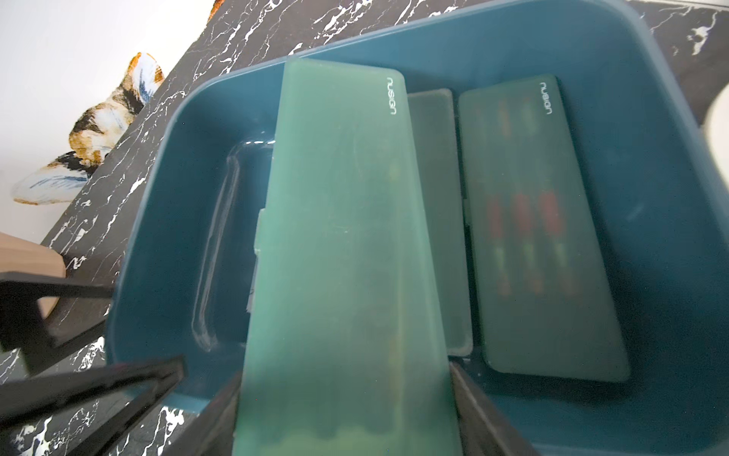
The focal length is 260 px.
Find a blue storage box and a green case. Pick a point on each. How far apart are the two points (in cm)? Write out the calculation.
Blue storage box: pixel (583, 27), depth ≈ 15.0 cm
Green case: pixel (550, 326), depth ≈ 14.1 cm
Offset across the image ≈ 16.3 cm
Depth offset = 15.0 - 14.1 = 0.9 cm
Distance = √(offset across the image² + depth offset²) = √(16.3² + 0.9²) = 16.3 cm
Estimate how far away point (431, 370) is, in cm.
9.1
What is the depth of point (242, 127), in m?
0.273
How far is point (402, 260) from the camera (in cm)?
10.8
